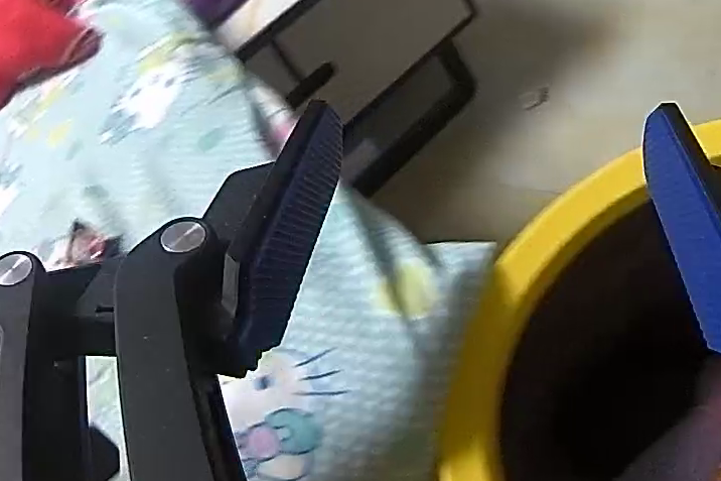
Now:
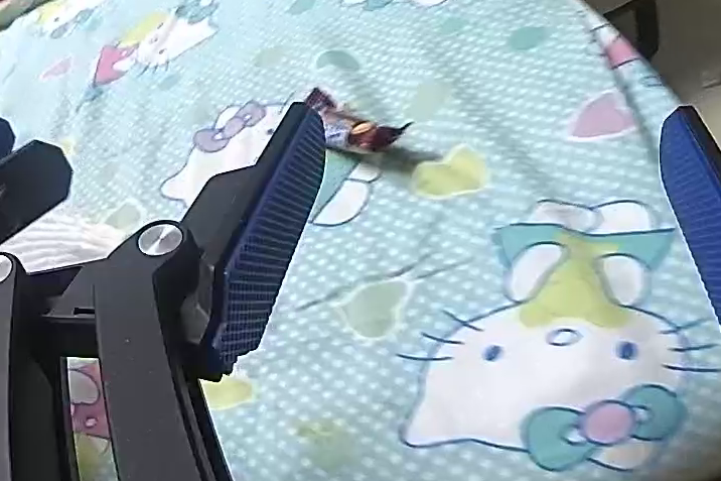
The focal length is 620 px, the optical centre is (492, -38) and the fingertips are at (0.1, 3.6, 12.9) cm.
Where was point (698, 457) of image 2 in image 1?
[357, 468]
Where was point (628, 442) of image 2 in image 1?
[281, 456]
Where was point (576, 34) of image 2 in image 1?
[244, 127]
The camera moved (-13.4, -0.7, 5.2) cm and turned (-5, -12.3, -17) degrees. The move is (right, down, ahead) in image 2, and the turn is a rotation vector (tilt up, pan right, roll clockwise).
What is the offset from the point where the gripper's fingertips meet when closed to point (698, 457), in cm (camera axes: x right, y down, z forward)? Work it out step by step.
Match in image 1: (357, 468)
Lens distortion: too large to triangulate
Depth ≈ 15.0 cm
Right of the camera ≈ 6.9 cm
Down from the camera ≈ 16.7 cm
From the fingertips = (right, down, depth) − fingertips = (6.9, 16.7, 15.0) − (0.1, 3.6, 12.9) = (6.8, 13.1, 2.1) cm
Between the fingers? no
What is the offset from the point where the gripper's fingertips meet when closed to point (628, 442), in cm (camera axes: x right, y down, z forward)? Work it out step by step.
Match in image 1: (281, 456)
Lens distortion: too large to triangulate
Depth ≈ 15.0 cm
Right of the camera ≈ 4.4 cm
Down from the camera ≈ 15.3 cm
From the fingertips = (right, down, depth) − fingertips = (4.4, 15.3, 15.0) − (0.1, 3.6, 12.9) = (4.3, 11.7, 2.1) cm
Between the fingers? no
